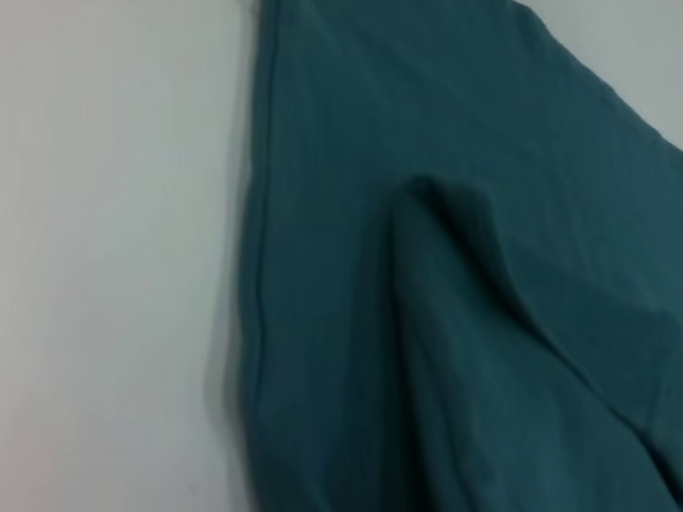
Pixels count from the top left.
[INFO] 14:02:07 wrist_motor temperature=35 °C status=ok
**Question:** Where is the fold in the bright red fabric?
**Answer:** The folded fabric is dark teal, not bright red, and its fold is toward the lower right.

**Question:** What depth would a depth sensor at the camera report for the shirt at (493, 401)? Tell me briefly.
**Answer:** Somewhere near 28.3cm.

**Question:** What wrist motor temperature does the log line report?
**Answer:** The log line reports a wrist motor temperature of 35 °C.

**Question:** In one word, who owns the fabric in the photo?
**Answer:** Unknown

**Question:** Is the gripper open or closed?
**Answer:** No part of the gripper is visible, so it can't be determined.

